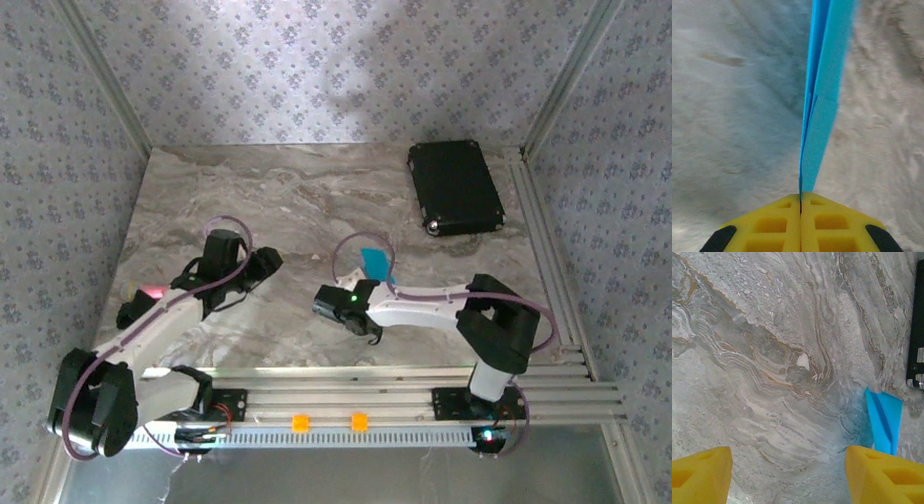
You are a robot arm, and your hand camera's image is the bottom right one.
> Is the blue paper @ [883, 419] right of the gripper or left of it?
right
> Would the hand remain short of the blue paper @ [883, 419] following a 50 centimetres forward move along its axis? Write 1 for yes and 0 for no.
0
